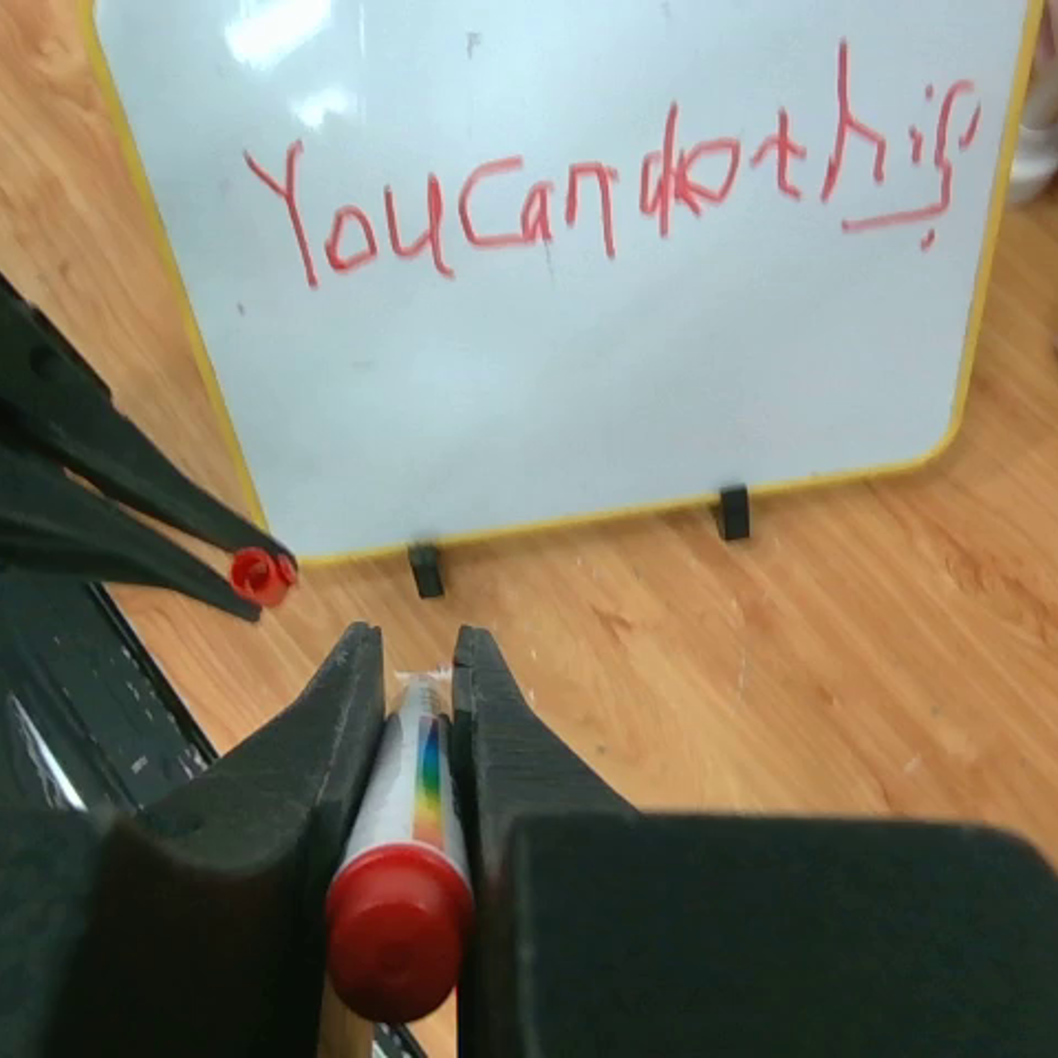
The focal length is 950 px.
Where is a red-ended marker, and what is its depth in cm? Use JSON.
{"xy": [261, 571], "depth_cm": 24.5}
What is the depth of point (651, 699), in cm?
48.1
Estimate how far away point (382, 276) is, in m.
0.396
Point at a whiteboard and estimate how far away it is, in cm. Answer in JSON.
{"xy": [527, 358], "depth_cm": 42.4}
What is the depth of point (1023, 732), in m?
0.461
